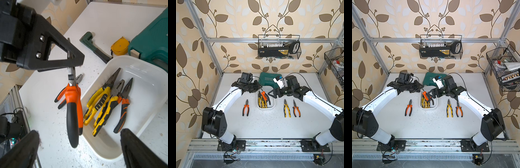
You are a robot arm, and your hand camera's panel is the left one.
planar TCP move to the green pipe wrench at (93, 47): right: 0.06 m / up: 0.03 m
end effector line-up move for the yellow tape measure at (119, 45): right: 0.15 m / up: 0.04 m
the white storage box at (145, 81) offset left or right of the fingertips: right: 0.20 m
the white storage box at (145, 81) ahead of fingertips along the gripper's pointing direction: 0.19 m
